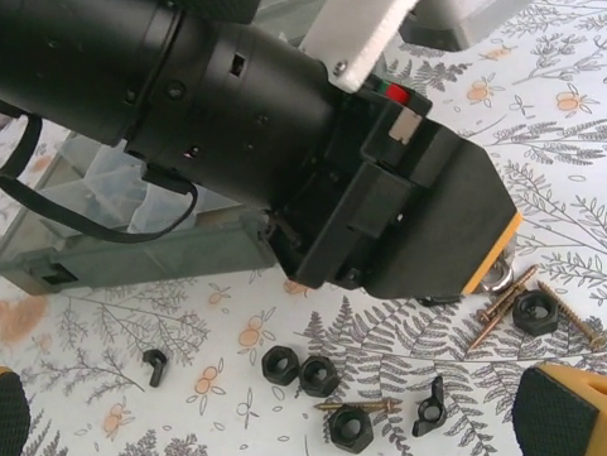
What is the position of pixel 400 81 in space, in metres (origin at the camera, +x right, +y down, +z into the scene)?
(0.076, -0.115, 0.390)

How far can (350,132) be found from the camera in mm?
152

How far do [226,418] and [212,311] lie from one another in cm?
7.2

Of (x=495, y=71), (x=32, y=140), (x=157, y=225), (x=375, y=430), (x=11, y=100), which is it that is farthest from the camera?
(x=495, y=71)

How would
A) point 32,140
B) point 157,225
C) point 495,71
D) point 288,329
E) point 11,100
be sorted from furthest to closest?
1. point 495,71
2. point 157,225
3. point 288,329
4. point 32,140
5. point 11,100

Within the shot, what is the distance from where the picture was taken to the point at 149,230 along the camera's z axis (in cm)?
31.9

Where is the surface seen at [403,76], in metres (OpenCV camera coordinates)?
(0.078, -0.120, 0.394)

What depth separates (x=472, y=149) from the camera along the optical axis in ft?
0.521

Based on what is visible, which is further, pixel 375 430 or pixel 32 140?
pixel 375 430

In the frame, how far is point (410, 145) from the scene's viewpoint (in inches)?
6.04

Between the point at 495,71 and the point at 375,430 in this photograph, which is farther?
the point at 495,71

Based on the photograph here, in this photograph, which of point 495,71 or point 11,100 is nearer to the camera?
point 11,100

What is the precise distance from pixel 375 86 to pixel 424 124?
1.9 centimetres

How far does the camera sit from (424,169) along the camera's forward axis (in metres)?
0.155

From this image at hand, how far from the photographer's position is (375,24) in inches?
5.85

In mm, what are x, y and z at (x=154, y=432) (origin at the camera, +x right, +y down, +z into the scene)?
(-82, 113, 273)

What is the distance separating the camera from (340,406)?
0.241 metres

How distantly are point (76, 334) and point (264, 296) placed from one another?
15.0 centimetres

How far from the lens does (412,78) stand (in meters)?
0.387

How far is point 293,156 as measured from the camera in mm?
155

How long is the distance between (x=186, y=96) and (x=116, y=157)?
0.958 feet

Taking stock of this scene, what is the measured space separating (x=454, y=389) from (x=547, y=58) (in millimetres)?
240

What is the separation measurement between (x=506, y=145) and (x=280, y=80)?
0.206m
